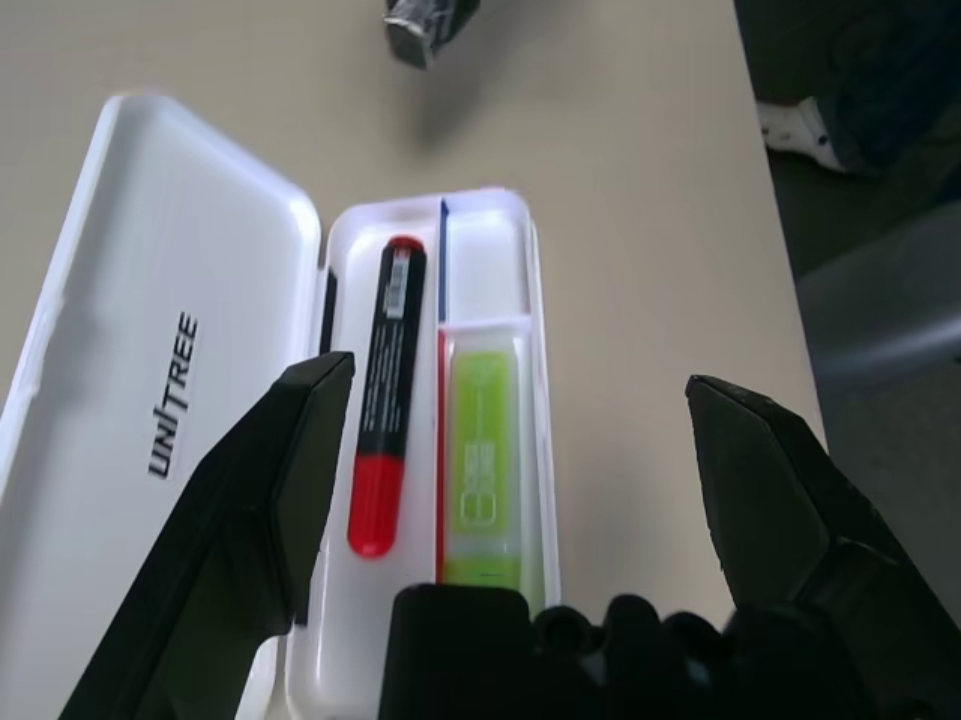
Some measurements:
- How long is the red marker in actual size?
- 12.2 centimetres.
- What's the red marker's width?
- It's about 1.6 centimetres across.
